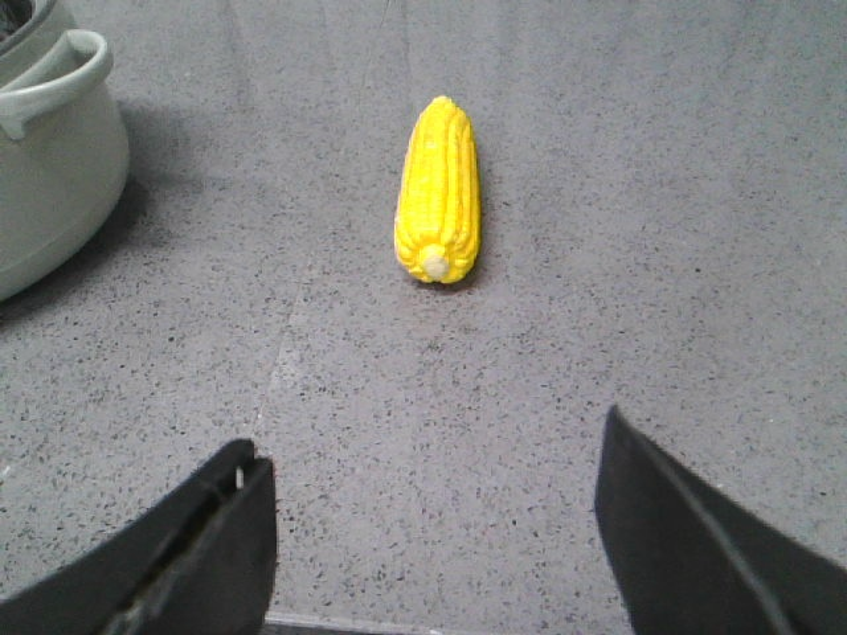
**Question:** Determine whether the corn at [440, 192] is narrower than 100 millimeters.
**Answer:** Yep.

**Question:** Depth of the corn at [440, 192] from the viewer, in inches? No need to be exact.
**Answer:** About 15 inches.

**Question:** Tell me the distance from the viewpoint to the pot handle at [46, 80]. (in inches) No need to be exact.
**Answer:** About 13 inches.

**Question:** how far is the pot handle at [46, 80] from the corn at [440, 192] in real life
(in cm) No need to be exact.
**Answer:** About 21 centimeters.

